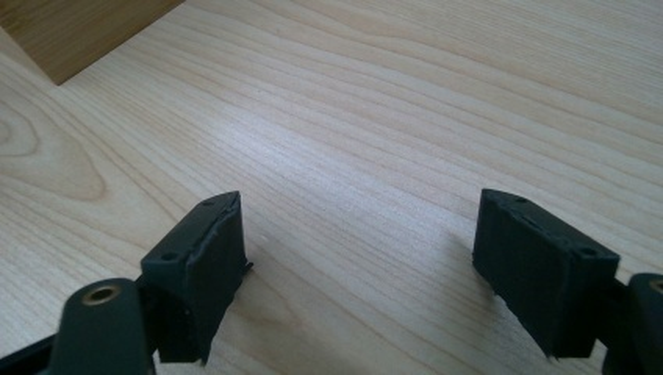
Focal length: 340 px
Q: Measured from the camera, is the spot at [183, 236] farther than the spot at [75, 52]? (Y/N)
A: N
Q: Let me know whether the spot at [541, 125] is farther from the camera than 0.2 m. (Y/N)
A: N
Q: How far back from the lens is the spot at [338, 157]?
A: Approx. 0.122 m
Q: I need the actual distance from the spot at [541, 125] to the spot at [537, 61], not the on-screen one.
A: Approx. 0.037 m
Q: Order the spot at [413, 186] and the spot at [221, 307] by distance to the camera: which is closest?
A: The spot at [221, 307]
